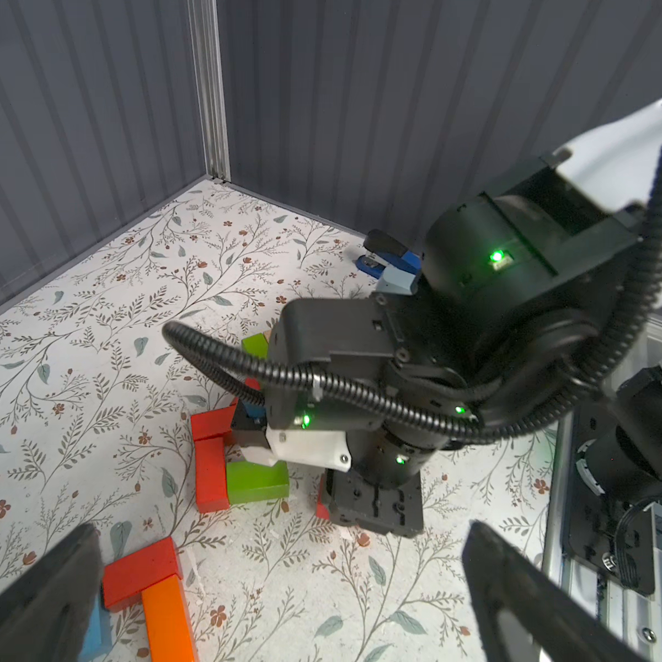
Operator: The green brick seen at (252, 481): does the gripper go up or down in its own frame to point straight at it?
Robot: down
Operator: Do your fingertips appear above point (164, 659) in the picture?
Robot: yes
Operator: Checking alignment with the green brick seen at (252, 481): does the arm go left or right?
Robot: left
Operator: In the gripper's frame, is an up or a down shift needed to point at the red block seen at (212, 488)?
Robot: down
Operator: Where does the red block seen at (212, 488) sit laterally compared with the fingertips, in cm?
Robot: left: 6.5 centimeters
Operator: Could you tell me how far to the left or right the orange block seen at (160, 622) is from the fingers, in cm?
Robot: left: 9.3 centimeters
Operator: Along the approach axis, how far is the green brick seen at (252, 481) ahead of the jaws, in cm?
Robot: about 19.6 centimeters
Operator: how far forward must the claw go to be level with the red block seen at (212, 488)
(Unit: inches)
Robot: about 7.5 inches
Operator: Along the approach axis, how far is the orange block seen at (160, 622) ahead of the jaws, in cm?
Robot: about 9.9 centimeters
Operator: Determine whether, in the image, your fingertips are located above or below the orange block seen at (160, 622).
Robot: above
